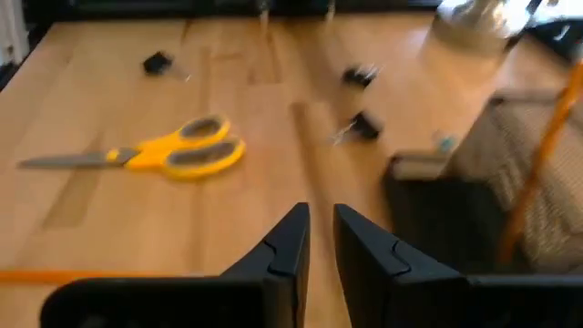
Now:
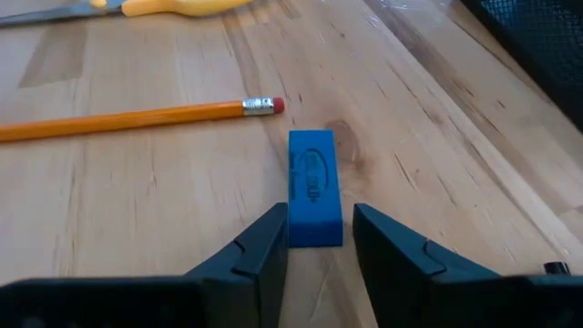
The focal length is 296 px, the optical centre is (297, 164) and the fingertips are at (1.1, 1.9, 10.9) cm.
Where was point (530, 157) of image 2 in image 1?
out of view
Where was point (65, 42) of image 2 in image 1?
[80, 188]
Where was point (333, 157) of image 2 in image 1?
out of view
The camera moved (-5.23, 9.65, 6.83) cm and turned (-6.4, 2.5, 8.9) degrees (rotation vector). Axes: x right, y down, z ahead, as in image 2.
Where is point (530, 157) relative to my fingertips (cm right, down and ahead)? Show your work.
Same point in image 1: out of view, so can't triangulate
Depth by eye ≈ 12.9 cm
Right of the camera = (x - centre x) * depth / focal length = (530 - 297) * 12.9 / 296 = 10.2 cm
Down from the camera = (y - centre y) * depth / focal length = (157 - 164) * 12.9 / 296 = -0.3 cm
From the fingertips = (right, down, depth) - fingertips = (10.2, -0.3, 12.9) - (1.1, 1.9, 10.9) = (9.1, -2.2, 2.0) cm
Is that point where the fingertips would close? no
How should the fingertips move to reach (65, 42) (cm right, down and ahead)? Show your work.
Same point in image 1: (80, 188)
Lens distortion: small
Without the rotation = (80, 188) rotated by (6.4, -2.5, -8.9) degrees = (66, 190)
Disparity in y = 190 - 42 = 148 px
Pixels from centre = 190 - 164 = 26 px
Depth = (focal length * move down - pixels from centre * move ahead) / disparity = (296 * 9.65 - 26 * 6.83) / 148 = (2856.4 - 177.58) / 148 = 2678.82 / 148 = 18.1 cm
Right of the camera ≈ -14.4 cm
Down from the camera ≈ -7.6 cm
From the fingertips = (right, down, depth) - fingertips = (-14.4, -7.6, 18.1) - (1.1, 1.9, 10.9) = (-15.5, -9.5, 7.2) cm
Is that point where the fingertips would close? no
